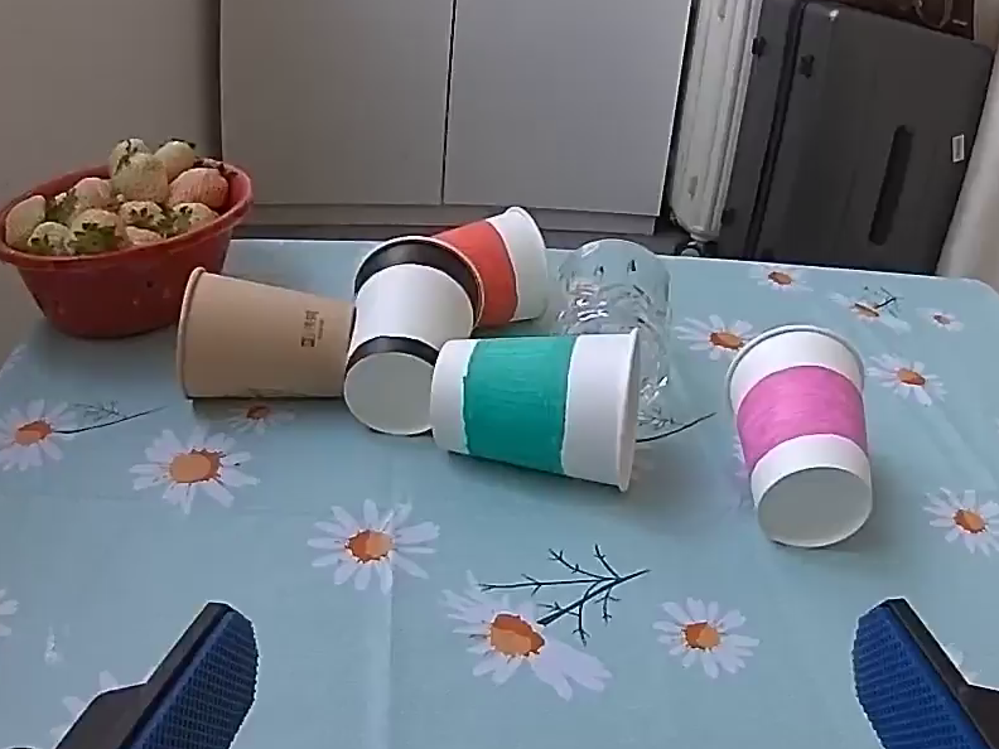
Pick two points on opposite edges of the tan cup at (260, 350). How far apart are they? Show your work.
Real size ~ 5.7 cm
Edges: (254, 396), (270, 286)
Size in the image = sqrt((270 - 254)**2 + (396 - 286)**2) = 111 px
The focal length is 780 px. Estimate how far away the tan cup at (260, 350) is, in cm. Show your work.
Distance = focal length * real size / size in the image = 780 * 5.7 / 111 = 40.1 cm
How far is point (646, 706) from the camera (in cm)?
27.1
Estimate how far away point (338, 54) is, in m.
1.490
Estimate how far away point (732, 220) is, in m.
1.503
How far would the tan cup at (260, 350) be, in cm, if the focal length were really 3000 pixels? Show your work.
Distance = focal length * real size / size in the image = 3000 * 5.7 / 111 = 154.1 cm
